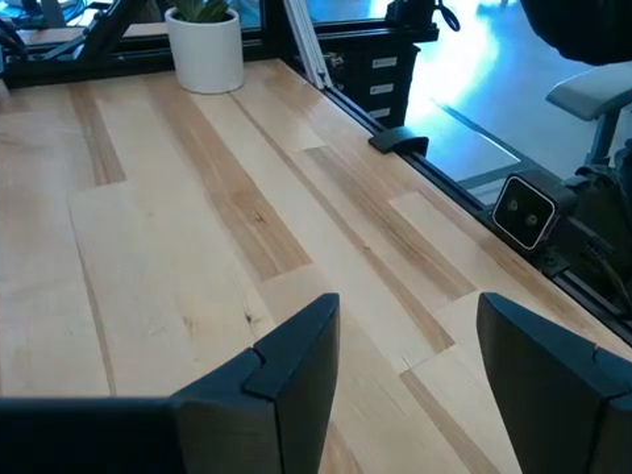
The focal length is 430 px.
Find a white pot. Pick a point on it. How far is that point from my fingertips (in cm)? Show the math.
Where the fingertips would meet: pixel (412, 316), depth ≈ 11.0 cm
White pot: pixel (204, 41), depth ≈ 45.9 cm
Ahead = object depth - fingertip depth = 45.9 - 11.0 = 34.9 cm
Right of the fingertips ≈ -19.3 cm
Down from the fingertips ≈ -23.6 cm
Straight-line distance = sqrt(ahead^2 + right^2 + down^2) = sqrt(34.9^2 + (-19.3)^2 + (-23.6)^2) = 46.3 cm
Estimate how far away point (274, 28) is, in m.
0.568
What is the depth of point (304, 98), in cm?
50.8
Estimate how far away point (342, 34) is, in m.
0.637
